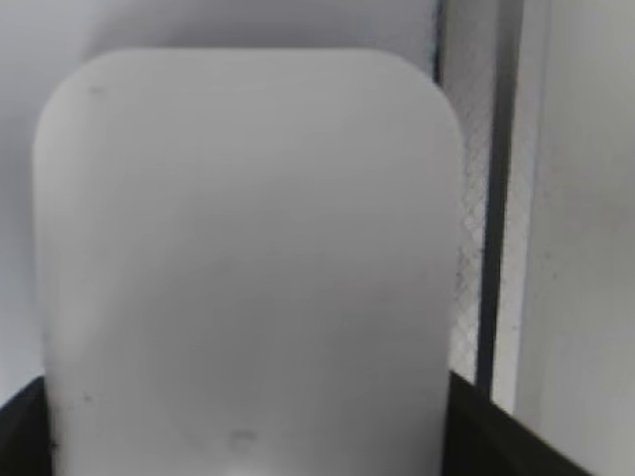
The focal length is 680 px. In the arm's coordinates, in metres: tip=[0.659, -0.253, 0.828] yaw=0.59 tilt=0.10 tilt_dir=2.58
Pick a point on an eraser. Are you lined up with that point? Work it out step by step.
Eraser: at (245, 271)
Going straight down, the gripper lands at: (240, 416)
Offset right in the image: about 0.001 m
Offset up in the image: about 0.033 m
Image right, in the arm's axes = (cos(yaw), sin(yaw)) = (cos(0.59), sin(0.59)) = (0.831, 0.556)
Image up, in the arm's axes = (-sin(yaw), cos(yaw)) = (-0.556, 0.831)
Move = offset right * image right + offset up * image up = 0.001 * (0.831, 0.556) + 0.033 * (-0.556, 0.831) = (-0.018, 0.028) m
New position = tip + move = (0.659, -0.253) + (-0.018, 0.028) = (0.641, -0.225) m
Length of the move = sqrt((-0.018)^2 + 0.028^2) = 0.033 m
Lined up (within 0.02 m)? 0.033 >= 0.02, so no
